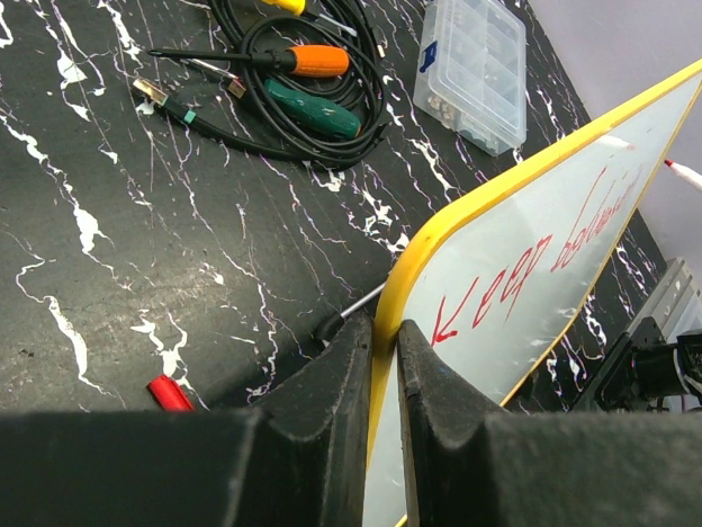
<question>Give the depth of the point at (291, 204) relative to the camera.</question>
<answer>Its depth is about 39.3 centimetres.</answer>
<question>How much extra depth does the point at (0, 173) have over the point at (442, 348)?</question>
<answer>Roughly 10.9 centimetres farther from the camera.</answer>
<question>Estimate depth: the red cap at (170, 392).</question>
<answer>That's 29.8 centimetres.</answer>
